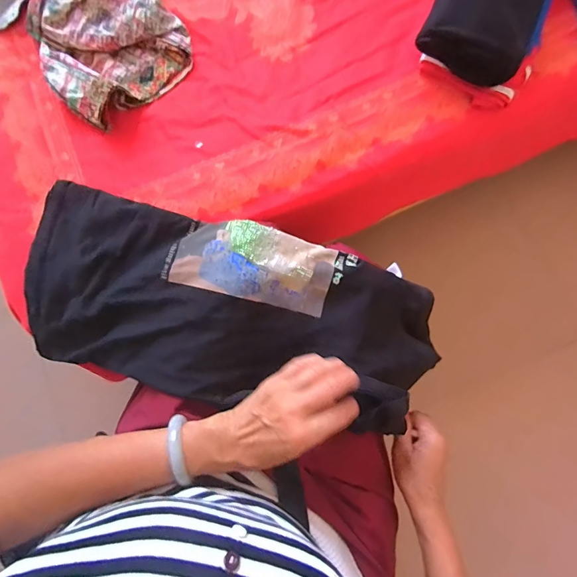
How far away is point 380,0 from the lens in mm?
541

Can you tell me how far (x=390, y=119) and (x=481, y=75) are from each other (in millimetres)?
116

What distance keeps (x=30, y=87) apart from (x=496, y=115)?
0.642 metres

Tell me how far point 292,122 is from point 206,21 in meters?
0.207

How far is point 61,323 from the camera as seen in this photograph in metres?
0.459

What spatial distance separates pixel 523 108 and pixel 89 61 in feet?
1.992

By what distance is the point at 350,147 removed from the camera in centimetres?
49.0

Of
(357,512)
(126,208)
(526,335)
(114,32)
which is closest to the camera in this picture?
(357,512)

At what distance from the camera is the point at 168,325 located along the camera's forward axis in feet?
1.404

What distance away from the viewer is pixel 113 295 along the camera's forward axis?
44.5cm

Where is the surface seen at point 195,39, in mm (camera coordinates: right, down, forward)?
(-130, -351, 525)

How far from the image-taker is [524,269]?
3.447 ft

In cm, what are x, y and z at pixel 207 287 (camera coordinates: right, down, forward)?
(-9.2, -0.1, 42.6)

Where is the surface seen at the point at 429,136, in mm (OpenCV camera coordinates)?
(188, -203, 498)

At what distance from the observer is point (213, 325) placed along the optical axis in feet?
1.373

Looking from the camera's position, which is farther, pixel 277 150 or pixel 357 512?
pixel 277 150

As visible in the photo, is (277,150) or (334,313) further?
(277,150)

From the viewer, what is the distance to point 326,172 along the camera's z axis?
19.09 inches

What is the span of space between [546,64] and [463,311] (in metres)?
0.781

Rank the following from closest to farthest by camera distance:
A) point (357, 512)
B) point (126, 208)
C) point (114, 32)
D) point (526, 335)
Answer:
point (357, 512) → point (126, 208) → point (114, 32) → point (526, 335)

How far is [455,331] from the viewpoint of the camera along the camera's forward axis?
1.171 metres

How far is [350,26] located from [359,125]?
16.1cm
